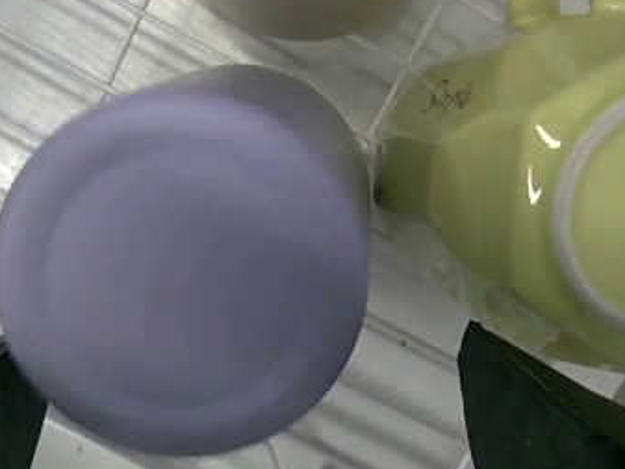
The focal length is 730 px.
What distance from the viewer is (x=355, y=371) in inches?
11.79

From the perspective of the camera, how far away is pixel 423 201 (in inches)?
6.46

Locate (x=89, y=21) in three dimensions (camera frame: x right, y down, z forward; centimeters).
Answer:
(-8.5, -8.1, 27.5)

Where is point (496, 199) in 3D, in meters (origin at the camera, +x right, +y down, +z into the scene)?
(0.034, -0.006, 0.136)

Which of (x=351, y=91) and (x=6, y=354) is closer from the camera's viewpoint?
(x=6, y=354)

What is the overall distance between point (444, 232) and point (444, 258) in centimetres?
1.1

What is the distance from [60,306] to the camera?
0.106m

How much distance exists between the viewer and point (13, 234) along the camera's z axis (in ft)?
0.341

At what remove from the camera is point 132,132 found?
0.100 meters

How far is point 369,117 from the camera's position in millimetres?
282

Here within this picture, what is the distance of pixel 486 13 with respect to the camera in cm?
27.6

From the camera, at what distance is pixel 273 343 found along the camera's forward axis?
107 mm

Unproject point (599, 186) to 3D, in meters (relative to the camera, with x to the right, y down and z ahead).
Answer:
(0.050, -0.008, 0.130)

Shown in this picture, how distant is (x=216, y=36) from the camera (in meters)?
0.277

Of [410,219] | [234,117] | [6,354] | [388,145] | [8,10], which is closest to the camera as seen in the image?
[234,117]

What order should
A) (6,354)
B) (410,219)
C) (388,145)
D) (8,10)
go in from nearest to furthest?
1. (6,354)
2. (410,219)
3. (388,145)
4. (8,10)

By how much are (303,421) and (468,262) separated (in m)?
0.175

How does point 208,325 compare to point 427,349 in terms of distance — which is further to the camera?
point 427,349

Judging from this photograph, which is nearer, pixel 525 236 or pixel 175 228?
pixel 175 228

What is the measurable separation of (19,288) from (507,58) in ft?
0.334

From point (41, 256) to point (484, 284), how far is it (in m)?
0.083

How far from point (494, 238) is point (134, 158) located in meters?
0.069

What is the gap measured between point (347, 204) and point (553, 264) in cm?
4.7
